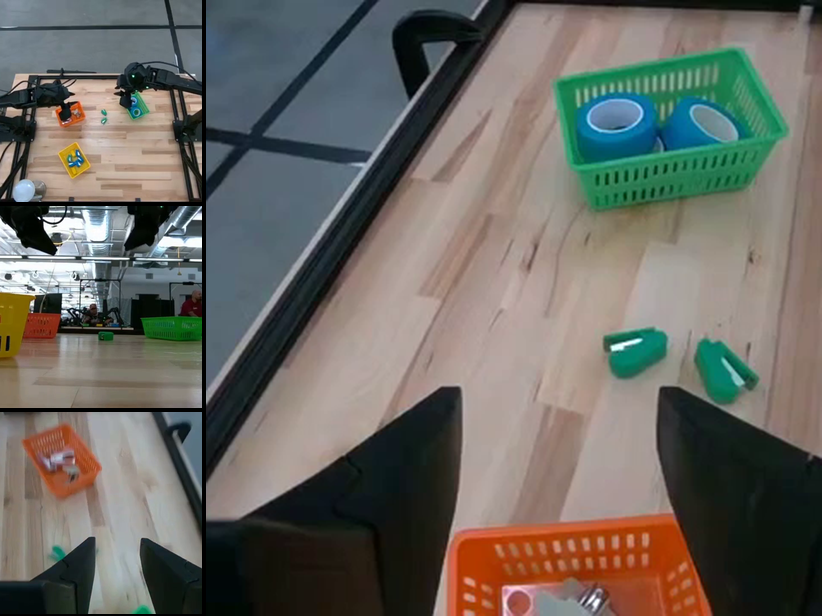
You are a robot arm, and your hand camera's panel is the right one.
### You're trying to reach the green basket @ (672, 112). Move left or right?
Should be right.

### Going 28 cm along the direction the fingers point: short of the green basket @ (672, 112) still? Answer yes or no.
yes

